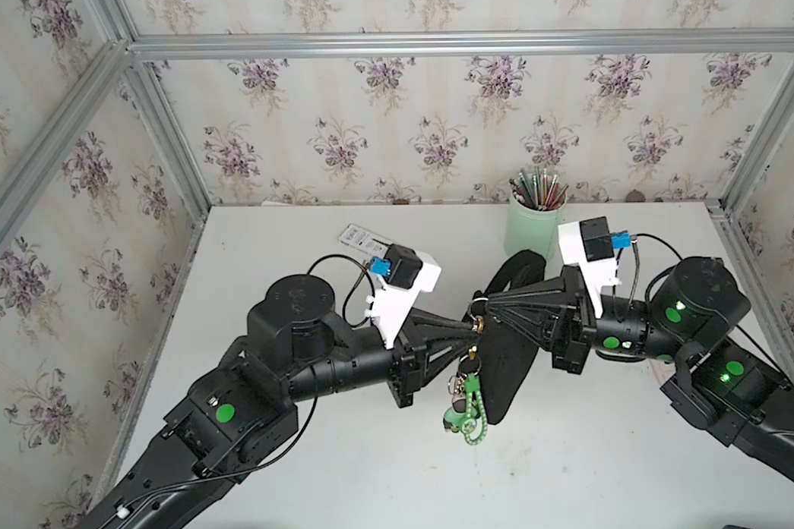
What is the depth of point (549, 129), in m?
1.145
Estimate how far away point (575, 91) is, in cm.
107.7
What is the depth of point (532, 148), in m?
1.184
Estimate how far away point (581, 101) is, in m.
1.088
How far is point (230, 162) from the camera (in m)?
1.190
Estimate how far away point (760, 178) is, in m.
1.180
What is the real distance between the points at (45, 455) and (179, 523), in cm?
52.1
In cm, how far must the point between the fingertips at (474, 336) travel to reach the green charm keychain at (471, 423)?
11.0
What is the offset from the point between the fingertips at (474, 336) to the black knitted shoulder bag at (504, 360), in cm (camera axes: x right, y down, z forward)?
2.8, 1.9, -3.4
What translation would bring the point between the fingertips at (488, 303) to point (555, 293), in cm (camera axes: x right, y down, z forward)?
6.4, -1.2, -2.3
